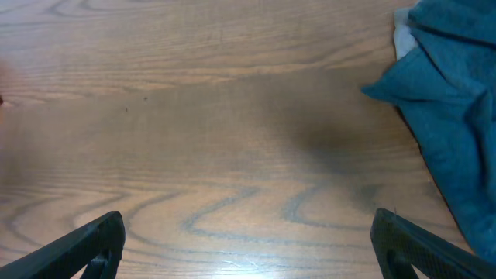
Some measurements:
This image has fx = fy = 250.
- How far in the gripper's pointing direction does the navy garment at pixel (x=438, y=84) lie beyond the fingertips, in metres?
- 0.259 meters
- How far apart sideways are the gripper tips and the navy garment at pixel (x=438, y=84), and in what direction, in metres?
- 0.252 meters right
